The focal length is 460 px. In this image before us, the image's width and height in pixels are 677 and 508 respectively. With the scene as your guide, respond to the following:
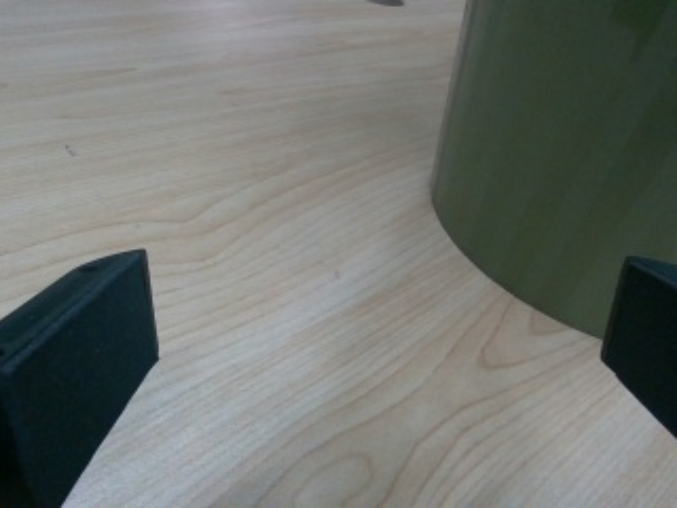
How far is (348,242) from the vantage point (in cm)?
19.2

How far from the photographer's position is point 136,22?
1.173ft

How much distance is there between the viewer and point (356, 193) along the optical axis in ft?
0.719

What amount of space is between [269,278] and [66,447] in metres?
0.109

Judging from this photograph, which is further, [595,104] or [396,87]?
[396,87]

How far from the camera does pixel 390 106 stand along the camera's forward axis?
0.298 meters

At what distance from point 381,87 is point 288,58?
0.077 meters

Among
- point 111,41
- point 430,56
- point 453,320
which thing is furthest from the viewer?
point 430,56

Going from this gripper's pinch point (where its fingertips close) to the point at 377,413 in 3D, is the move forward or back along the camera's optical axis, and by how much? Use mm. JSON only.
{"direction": "forward", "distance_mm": 24}

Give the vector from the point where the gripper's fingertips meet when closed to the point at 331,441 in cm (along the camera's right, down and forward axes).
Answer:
(-1.2, 4.6, 1.5)

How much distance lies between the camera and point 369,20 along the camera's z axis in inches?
17.36

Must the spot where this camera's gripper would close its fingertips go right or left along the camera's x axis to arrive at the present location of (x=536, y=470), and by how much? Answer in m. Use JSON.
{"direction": "right", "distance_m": 0.046}

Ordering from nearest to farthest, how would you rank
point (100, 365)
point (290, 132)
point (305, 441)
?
1. point (100, 365)
2. point (305, 441)
3. point (290, 132)

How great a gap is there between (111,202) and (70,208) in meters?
0.015

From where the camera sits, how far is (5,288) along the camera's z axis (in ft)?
0.496

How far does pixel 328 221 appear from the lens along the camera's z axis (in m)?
0.201

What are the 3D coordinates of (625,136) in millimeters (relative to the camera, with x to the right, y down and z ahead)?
(83, -34, 133)

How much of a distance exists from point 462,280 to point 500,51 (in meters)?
0.085

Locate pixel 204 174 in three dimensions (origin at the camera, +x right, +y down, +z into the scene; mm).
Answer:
(-63, -37, 215)

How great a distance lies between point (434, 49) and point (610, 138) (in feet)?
0.991

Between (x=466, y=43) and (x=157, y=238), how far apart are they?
0.142 m

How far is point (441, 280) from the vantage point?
18.3 centimetres

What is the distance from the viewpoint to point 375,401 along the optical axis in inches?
5.48

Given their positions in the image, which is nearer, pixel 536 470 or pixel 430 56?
pixel 536 470

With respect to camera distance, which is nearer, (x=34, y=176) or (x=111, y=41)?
(x=34, y=176)

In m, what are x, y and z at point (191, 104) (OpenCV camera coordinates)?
(-0.086, -0.087, 0.266)

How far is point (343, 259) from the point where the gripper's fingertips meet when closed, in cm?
7.2
